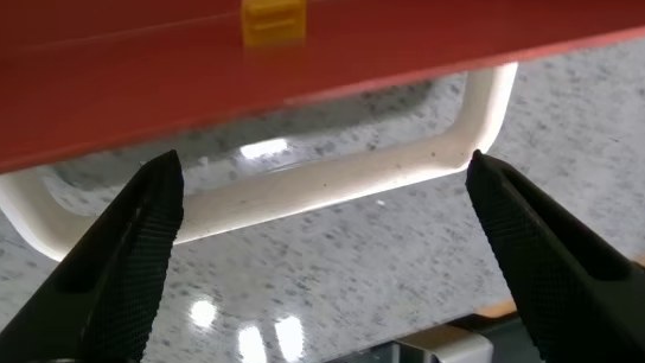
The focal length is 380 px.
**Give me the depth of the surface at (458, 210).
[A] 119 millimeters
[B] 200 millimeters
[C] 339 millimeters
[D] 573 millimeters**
[B] 200 millimeters

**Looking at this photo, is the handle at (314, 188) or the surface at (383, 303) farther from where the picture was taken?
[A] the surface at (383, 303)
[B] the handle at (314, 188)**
[A] the surface at (383, 303)

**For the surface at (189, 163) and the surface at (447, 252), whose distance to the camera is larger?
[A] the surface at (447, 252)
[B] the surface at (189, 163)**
[A] the surface at (447, 252)

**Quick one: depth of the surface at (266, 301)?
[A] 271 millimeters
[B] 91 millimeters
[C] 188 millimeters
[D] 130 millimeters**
[C] 188 millimeters

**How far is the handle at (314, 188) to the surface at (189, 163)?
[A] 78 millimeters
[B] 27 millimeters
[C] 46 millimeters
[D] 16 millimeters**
[C] 46 millimeters

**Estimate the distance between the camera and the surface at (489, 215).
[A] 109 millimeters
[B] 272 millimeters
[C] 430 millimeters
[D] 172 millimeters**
[A] 109 millimeters

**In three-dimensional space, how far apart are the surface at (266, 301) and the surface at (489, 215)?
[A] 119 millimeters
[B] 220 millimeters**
[A] 119 millimeters

